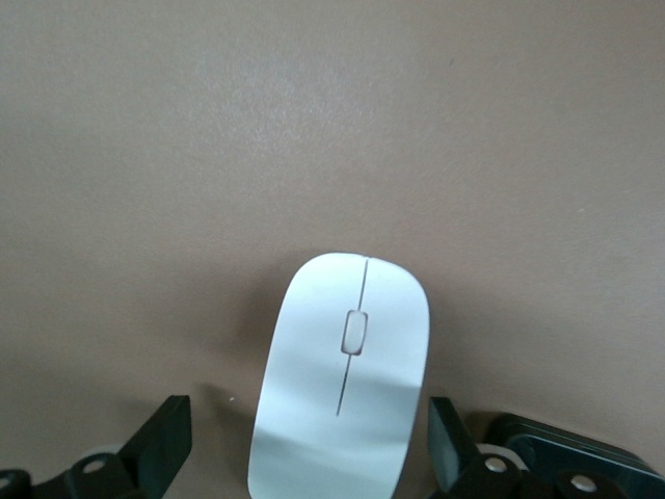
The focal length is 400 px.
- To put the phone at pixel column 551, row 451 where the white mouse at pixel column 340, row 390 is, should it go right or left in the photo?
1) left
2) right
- 1) left
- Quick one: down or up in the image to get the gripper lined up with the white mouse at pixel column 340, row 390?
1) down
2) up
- 2) up
